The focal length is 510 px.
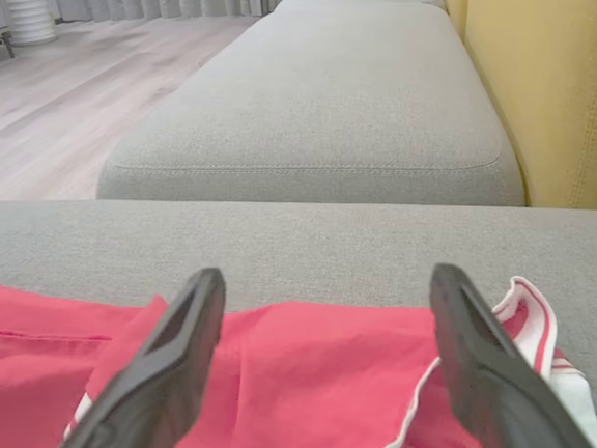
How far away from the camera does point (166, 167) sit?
0.664m

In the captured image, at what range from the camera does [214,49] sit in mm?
2820

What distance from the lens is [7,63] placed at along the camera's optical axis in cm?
286.9

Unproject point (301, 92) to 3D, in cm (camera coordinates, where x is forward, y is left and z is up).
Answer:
(75.6, -0.4, 19.2)

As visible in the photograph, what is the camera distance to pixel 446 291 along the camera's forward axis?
0.095 m

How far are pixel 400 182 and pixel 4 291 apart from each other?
431mm

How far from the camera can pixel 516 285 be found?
0.274 meters

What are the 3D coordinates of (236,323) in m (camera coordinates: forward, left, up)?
(0.292, 0.035, -0.057)

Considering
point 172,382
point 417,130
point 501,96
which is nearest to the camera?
point 172,382

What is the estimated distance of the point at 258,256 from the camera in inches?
14.98

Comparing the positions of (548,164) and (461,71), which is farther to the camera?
(461,71)

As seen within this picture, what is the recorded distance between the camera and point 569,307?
30.3 cm

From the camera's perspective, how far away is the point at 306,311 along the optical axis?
0.287 metres

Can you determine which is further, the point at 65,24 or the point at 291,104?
the point at 65,24

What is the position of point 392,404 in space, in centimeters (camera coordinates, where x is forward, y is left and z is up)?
(23.0, -4.3, -8.3)

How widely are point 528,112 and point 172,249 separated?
48.8cm

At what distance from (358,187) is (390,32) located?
0.633 m

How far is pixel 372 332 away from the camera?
0.859 ft

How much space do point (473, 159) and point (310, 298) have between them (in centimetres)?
37.6

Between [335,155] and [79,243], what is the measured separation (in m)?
0.321

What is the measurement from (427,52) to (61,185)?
1043mm

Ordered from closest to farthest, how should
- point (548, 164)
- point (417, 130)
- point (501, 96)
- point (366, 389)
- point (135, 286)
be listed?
point (366, 389), point (135, 286), point (548, 164), point (417, 130), point (501, 96)

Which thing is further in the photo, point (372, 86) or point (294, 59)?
point (294, 59)
